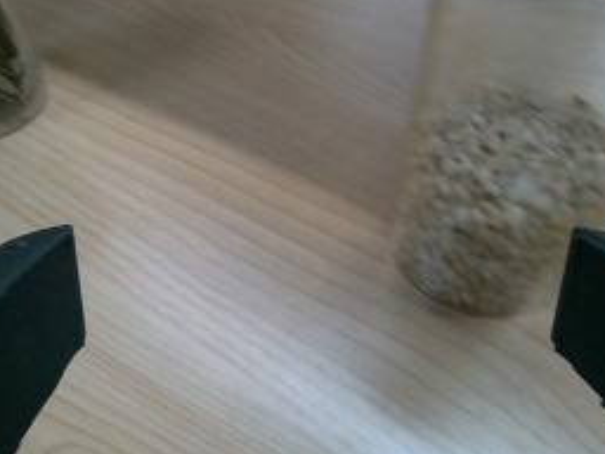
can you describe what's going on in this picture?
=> a clear container of pale, grain-like flakes stands on a light surface with visible grain lines, between two dark gripper fingers at the edges of the view. part of another clear container with something dark inside shows in the top left corner. the picture is a bit blurry.
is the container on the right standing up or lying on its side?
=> standing upright
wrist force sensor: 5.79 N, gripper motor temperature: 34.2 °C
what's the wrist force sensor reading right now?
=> the wrist force sensor is reading 5.79 N.
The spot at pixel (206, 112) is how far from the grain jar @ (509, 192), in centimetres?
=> 16.5
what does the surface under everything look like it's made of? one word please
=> wood
